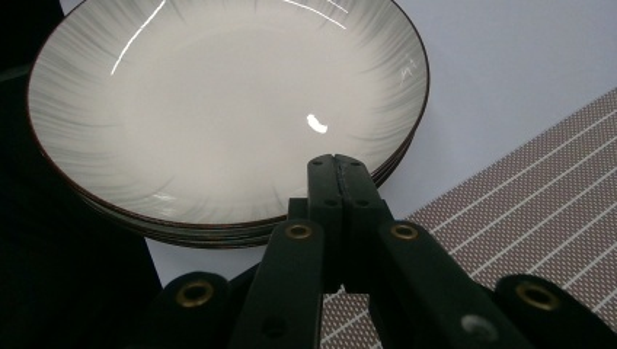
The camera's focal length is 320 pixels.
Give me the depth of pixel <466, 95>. 8.0 inches
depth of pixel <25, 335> 7.3 inches
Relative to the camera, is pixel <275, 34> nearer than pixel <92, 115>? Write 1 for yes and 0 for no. 0
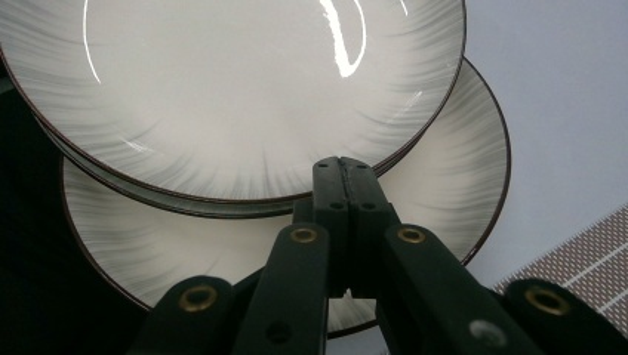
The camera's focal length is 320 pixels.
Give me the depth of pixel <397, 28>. 6.8 inches
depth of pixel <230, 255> 4.8 inches
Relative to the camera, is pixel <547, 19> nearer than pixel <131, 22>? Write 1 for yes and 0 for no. 0
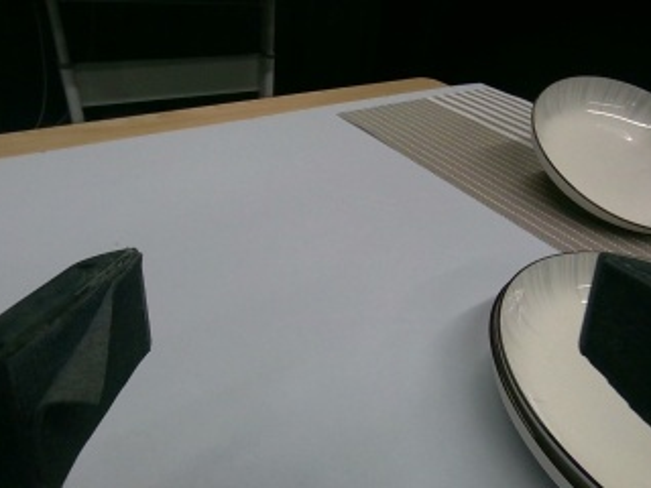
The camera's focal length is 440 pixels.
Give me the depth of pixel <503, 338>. 8.1 inches
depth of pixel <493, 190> 15.8 inches
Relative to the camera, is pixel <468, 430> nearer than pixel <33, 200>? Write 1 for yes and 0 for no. 1
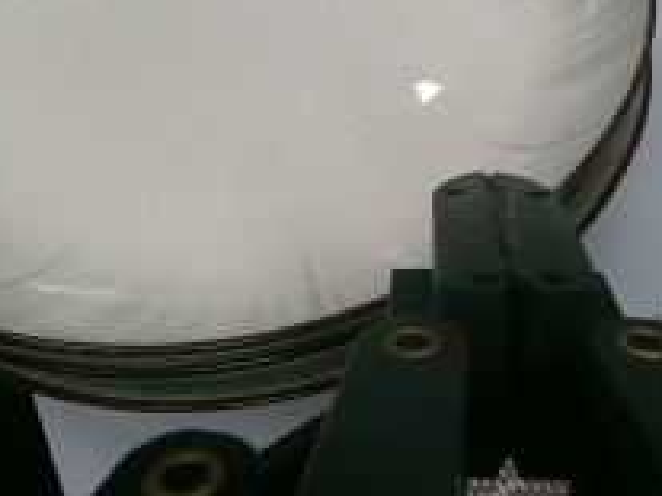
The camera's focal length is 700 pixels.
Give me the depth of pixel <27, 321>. 5.6 inches
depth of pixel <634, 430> 2.3 inches
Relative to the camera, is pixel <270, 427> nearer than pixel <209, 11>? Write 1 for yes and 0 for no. 1
